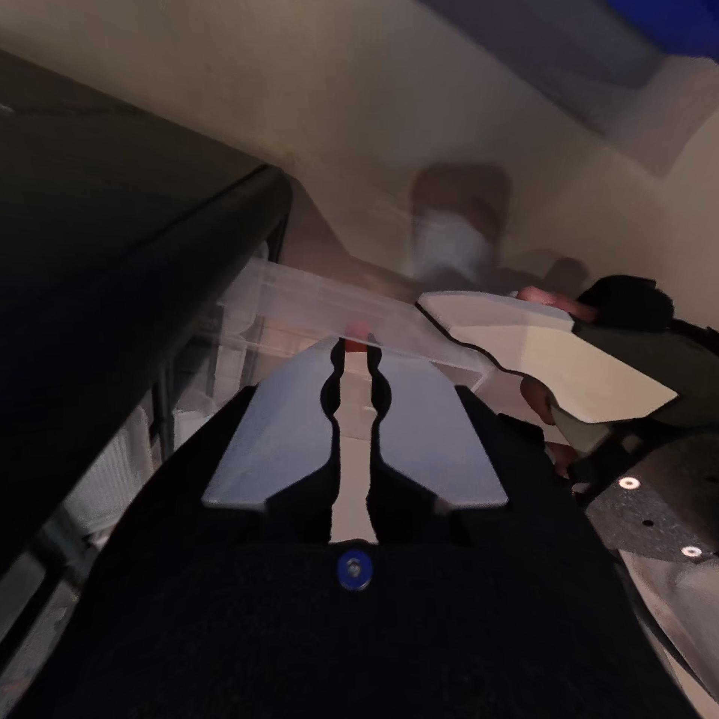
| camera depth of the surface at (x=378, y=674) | 3.9 cm |
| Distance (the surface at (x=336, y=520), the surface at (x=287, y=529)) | 43.2 cm |
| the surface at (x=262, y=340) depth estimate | 16.8 cm |
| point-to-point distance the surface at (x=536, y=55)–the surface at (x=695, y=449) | 16.4 cm |
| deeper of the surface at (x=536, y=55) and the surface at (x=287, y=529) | The surface at (x=536, y=55) |
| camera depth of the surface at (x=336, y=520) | 43.9 cm |
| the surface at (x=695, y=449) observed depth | 10.4 cm |
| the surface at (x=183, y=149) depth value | 11.9 cm |
